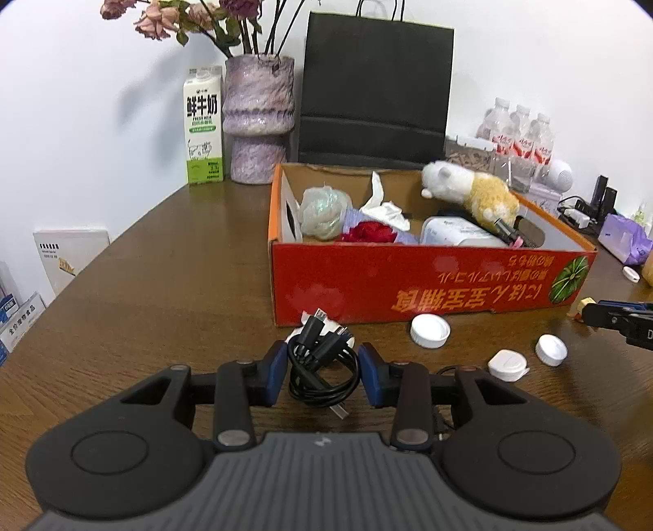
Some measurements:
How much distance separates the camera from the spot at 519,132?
Estimated at 51.7 cm.
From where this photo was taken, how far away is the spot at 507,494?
I'd say 3.6 cm.
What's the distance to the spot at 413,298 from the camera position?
The camera is 22.1 cm from the spot at 413,298.
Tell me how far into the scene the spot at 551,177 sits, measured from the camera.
54.5 cm.
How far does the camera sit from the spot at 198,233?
36.3 cm or so.
